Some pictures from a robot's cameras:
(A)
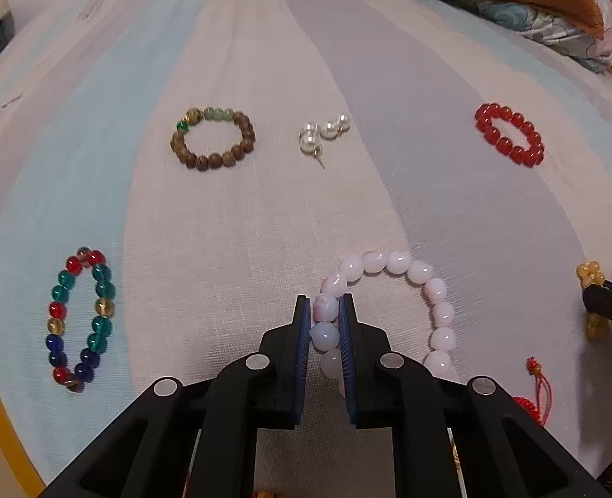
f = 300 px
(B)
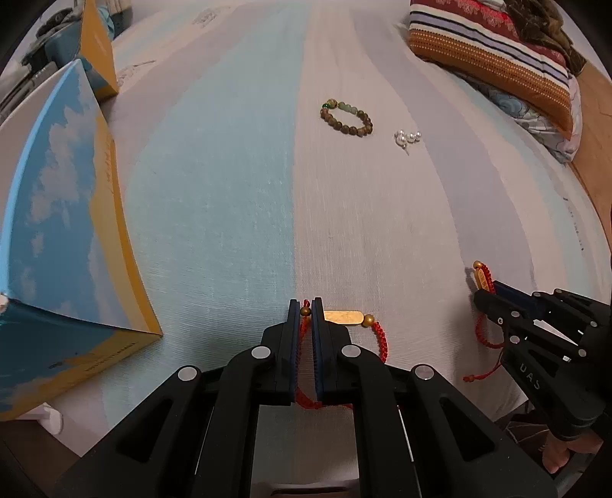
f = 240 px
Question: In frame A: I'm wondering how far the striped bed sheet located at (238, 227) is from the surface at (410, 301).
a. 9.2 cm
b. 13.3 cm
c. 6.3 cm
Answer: a.

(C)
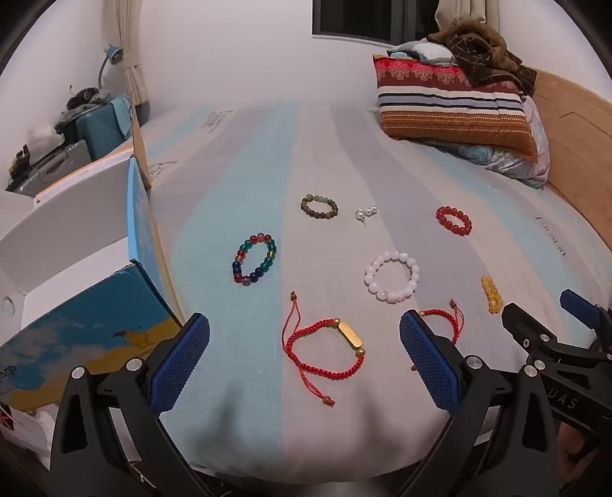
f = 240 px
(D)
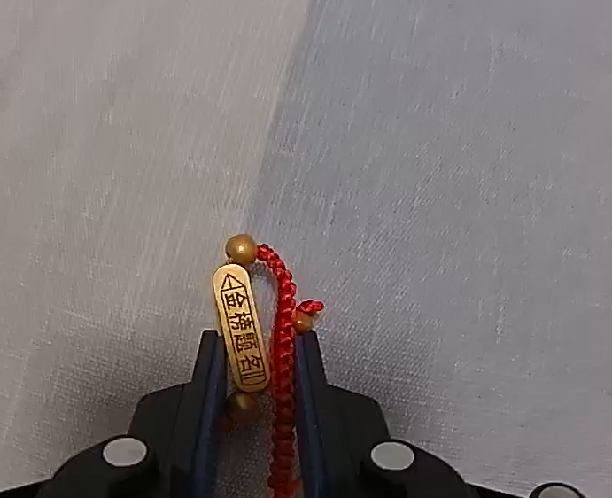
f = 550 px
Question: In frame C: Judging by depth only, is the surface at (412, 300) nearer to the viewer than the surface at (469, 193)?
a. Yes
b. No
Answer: a.

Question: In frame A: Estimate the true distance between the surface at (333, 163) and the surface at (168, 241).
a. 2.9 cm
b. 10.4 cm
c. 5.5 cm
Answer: b.

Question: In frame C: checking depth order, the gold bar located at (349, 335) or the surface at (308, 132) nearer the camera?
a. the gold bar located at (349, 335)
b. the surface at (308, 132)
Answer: a.

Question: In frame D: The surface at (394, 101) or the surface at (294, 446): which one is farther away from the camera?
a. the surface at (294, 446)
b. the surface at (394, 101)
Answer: b.

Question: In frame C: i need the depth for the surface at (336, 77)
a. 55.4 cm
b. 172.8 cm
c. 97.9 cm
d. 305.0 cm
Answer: c.

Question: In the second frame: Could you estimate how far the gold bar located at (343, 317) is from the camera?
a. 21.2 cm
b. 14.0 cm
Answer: b.

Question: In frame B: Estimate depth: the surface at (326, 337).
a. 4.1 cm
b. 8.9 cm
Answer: b.

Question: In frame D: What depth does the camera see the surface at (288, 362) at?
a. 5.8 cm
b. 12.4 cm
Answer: b.

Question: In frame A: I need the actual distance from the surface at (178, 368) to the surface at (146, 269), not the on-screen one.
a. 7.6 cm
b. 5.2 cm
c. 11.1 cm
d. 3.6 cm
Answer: b.

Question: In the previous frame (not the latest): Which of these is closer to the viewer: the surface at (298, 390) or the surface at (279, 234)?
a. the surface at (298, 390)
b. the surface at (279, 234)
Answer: a.

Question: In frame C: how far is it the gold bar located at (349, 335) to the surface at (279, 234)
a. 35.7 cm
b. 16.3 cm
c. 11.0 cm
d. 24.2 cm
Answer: b.

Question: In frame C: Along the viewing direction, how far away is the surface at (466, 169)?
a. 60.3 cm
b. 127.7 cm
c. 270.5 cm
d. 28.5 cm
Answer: a.

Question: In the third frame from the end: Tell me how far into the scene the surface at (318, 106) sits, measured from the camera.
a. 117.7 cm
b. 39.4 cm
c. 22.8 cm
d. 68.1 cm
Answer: c.

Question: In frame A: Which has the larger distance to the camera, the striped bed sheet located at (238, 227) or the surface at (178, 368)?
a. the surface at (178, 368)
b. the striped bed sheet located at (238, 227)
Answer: b.

